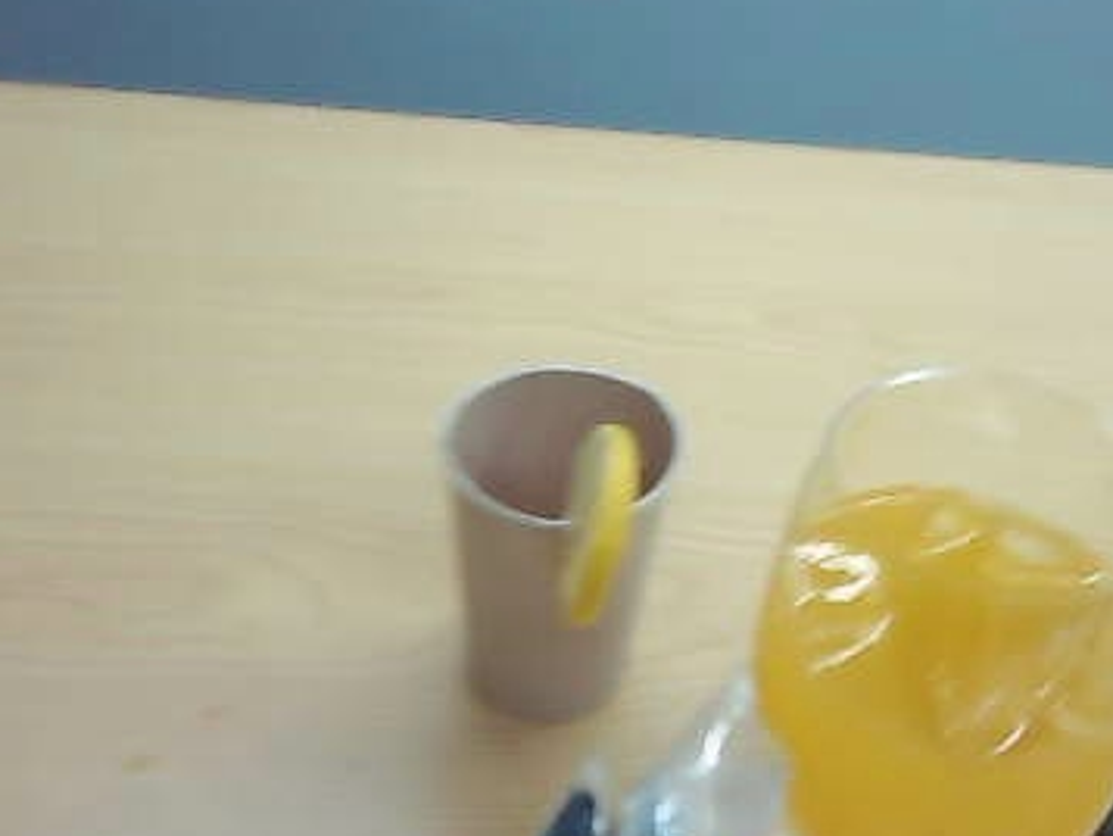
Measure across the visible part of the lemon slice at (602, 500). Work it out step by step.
Real size ≈ 5.2 cm
Opposite edges: (593, 623), (608, 424)
Apparent size = √((608 - 593)² + (623 - 424)²) = 200 px
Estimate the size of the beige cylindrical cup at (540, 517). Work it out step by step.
Real size ≈ 10.7 cm
Opposite edges: (493, 702), (579, 370)
Apparent size = √((579 - 493)² + (702 - 370)²) = 343 px
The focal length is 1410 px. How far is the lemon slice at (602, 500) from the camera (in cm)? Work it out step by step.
Depth = focal length × real size / apparent size = 1410 × 5.2 / 200 = 36.7 cm
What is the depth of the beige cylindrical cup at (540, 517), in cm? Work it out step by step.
Depth = focal length × real size / apparent size = 1410 × 10.7 / 343 = 44.0 cm
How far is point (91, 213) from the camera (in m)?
0.671
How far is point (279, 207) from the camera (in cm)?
69.7
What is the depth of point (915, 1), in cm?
181.8
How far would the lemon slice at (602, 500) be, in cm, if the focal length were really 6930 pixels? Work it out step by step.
Depth = focal length × real size / apparent size = 6930 × 5.2 / 200 = 180.2 cm
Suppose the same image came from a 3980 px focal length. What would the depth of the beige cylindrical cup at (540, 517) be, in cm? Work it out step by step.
Depth = focal length × real size / apparent size = 3980 × 10.7 / 343 = 124.2 cm
